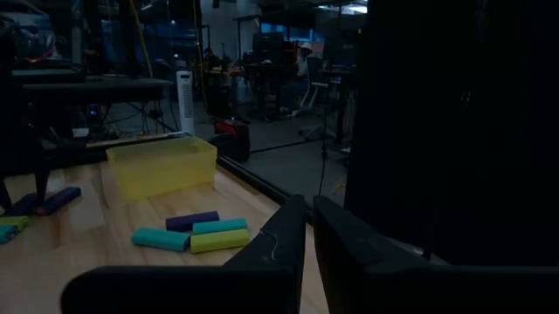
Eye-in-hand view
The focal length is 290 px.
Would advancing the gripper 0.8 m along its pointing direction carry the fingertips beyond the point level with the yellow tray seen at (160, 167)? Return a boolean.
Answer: true
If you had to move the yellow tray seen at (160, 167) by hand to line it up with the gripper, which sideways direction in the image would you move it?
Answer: right
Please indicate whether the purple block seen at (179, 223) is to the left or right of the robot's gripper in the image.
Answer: left
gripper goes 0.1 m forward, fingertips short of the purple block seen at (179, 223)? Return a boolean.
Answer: true
